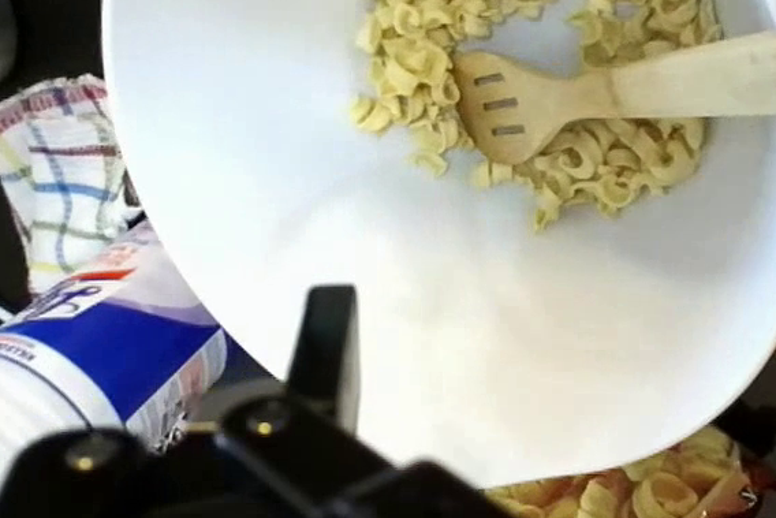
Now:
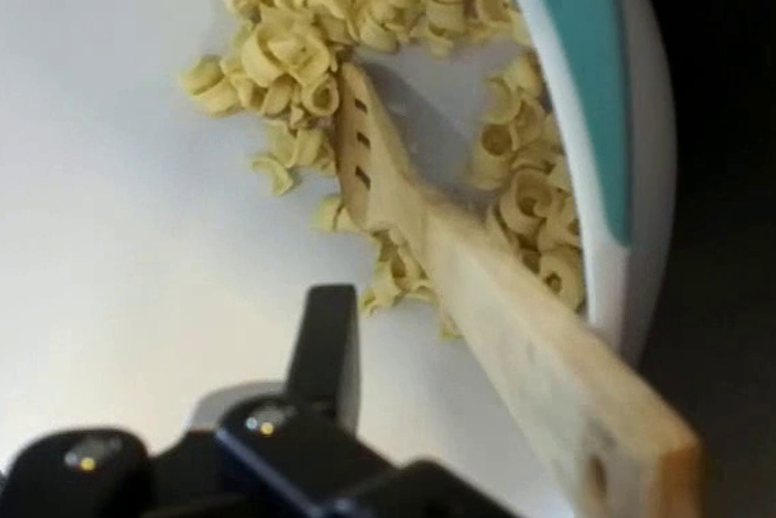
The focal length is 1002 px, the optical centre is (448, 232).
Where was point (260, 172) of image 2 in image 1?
[421, 165]
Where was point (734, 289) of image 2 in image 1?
out of view
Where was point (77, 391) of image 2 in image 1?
[370, 355]
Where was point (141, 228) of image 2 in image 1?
[361, 230]
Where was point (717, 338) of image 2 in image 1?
out of view
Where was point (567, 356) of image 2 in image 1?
out of view
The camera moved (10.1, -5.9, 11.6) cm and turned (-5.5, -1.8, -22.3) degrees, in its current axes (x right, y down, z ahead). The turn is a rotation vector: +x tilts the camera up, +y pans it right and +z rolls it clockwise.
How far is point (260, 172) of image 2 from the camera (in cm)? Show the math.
Match in image 1: (421, 165)
Lens distortion: small
Corrected for the turn = (421, 165) rotated by (5.5, 1.8, 22.3) degrees = (498, 71)
Shift in x = 498 - 260 = 238 px
Pixels from centre = 498 - 448 = 50 px
Depth = (focal length × move right - pixels from centre × move ahead) / shift = (1002 × 10.1 - 50 × 11.6) / 238 = (10120.2 - 580) / 238 = 9540.2 / 238 = 40.1 cm
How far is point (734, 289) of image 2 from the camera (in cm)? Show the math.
Match in image 1: out of view, so can't triangulate
Depth by eye ≈ 33.5 cm
